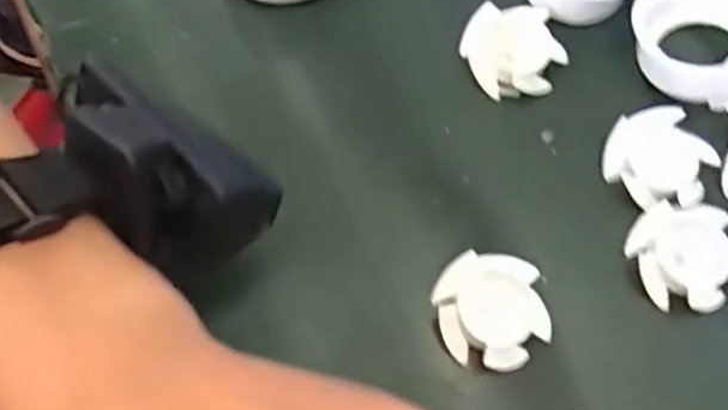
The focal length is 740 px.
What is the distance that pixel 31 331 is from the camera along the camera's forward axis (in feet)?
0.569

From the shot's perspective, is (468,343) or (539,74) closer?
(468,343)

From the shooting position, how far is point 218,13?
12.25 inches

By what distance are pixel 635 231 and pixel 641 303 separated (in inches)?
1.15

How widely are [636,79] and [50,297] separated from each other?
24.5cm

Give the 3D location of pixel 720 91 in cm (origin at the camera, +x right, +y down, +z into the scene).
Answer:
(14.8, -4.7, 30.2)

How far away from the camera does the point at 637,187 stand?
287 millimetres

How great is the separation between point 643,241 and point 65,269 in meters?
0.206

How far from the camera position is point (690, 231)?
0.280 metres

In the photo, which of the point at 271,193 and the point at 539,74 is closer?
the point at 271,193

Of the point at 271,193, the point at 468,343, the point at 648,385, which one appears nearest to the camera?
the point at 271,193

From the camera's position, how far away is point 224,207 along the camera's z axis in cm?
21.1

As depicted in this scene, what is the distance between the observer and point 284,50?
1.023 feet

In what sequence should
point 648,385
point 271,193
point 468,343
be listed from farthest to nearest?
point 648,385 → point 468,343 → point 271,193

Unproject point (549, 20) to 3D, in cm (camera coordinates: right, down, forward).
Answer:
(7.9, -7.8, 30.9)

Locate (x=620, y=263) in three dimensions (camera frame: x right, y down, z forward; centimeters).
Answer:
(10.1, 2.3, 28.9)

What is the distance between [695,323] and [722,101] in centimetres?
9.2

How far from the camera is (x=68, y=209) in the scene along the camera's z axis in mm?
191

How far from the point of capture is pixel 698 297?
0.269 m

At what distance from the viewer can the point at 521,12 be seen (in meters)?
0.308

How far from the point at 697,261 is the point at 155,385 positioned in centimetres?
20.7

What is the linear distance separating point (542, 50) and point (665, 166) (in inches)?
2.68

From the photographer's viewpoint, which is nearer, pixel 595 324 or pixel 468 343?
pixel 468 343
